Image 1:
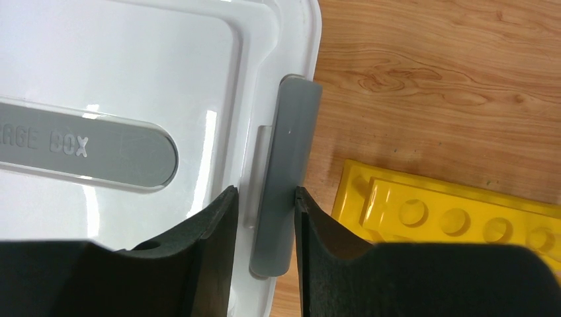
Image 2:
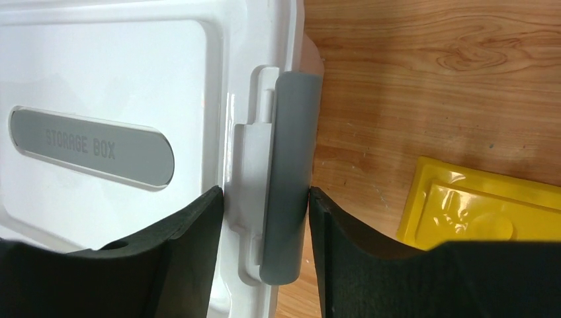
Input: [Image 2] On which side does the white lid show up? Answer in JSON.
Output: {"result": "left"}
